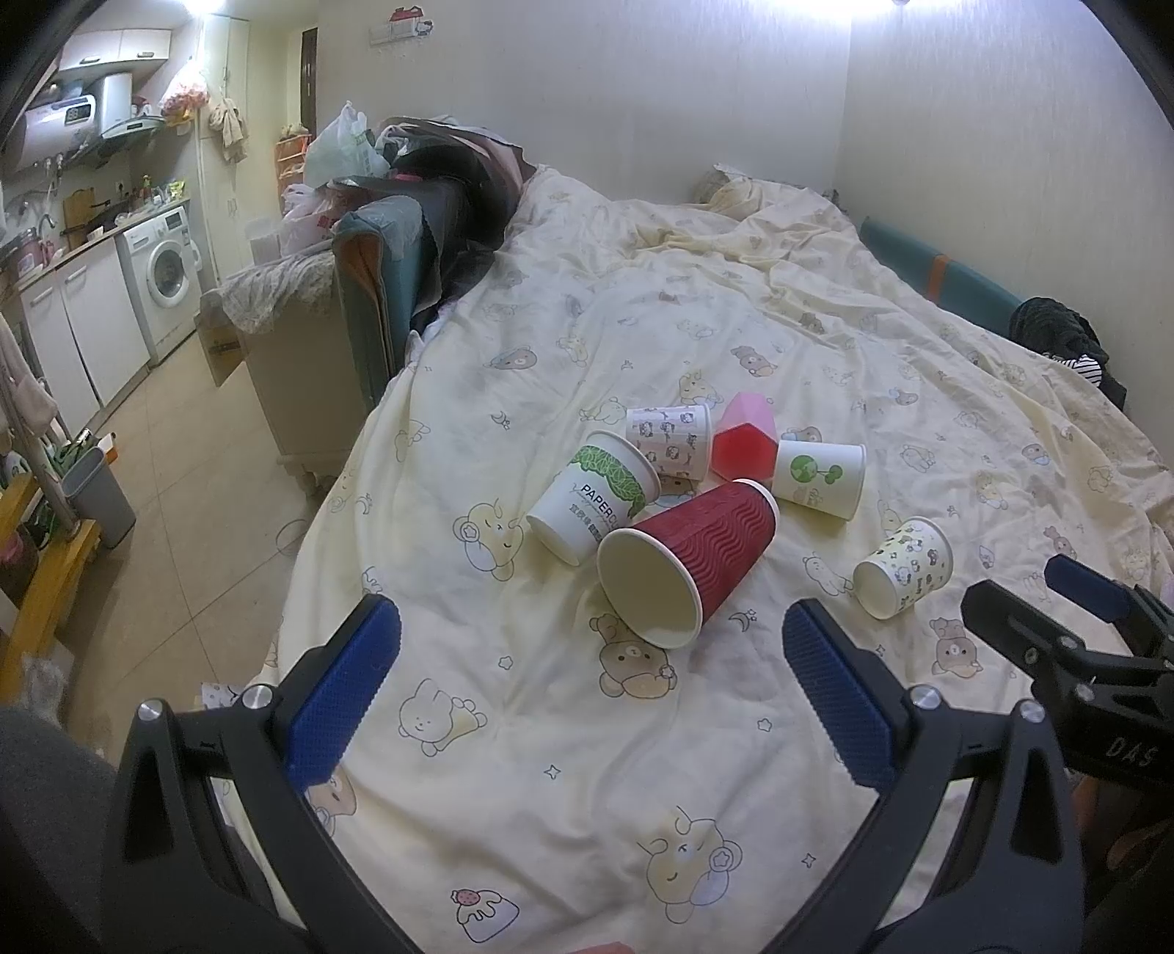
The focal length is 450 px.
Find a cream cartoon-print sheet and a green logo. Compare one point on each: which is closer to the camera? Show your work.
Cream cartoon-print sheet: pixel (544, 783), depth ≈ 19.7 cm
Green logo: pixel (596, 461), depth ≈ 32.1 cm
Comparison: 19.7 < 32.1
Closer to the camera: cream cartoon-print sheet
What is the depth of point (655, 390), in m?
0.516
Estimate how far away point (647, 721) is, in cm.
24.0
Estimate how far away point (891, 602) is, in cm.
28.2
